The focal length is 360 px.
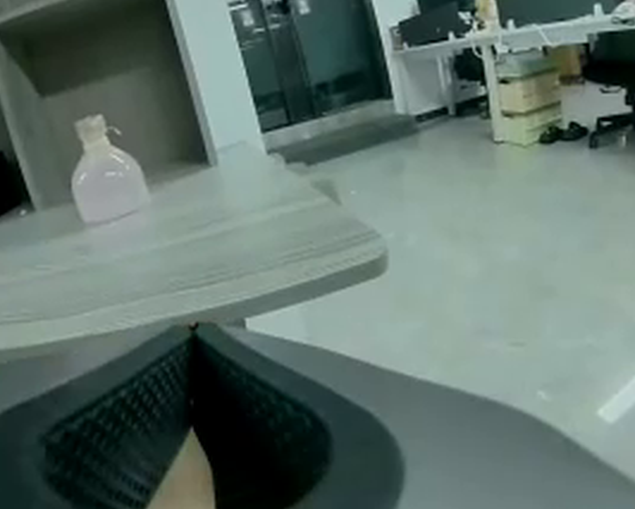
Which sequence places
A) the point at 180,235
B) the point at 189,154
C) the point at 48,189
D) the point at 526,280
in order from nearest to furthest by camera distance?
the point at 180,235, the point at 48,189, the point at 189,154, the point at 526,280

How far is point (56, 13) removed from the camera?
32.2 cm

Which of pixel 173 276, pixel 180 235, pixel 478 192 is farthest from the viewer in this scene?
pixel 478 192

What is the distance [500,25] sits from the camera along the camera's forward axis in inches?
78.47

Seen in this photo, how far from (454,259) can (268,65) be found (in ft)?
7.861

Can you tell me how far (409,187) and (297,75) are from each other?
1.640 meters

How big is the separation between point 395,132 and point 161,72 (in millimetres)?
2910

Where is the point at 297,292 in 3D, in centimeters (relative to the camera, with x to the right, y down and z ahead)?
(-1.1, 2.1, 20.9)

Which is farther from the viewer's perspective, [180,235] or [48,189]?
[48,189]

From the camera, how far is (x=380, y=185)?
2.292 meters

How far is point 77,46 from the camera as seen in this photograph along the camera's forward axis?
0.418 m

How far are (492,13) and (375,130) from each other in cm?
133.6

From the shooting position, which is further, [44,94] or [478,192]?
[478,192]

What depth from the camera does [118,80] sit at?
0.464m

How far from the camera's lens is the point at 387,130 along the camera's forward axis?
3107mm

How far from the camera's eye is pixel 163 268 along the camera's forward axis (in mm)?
236

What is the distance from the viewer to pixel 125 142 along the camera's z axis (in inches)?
19.95

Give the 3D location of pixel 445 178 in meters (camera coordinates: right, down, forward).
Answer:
(0.774, -0.426, 2.197)

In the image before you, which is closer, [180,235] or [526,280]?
[180,235]

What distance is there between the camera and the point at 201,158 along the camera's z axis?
0.518m

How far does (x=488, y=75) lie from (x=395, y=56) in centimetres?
113.7

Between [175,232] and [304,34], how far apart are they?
3269mm

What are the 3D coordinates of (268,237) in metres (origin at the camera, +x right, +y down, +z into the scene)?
(-0.034, -0.011, 0.257)
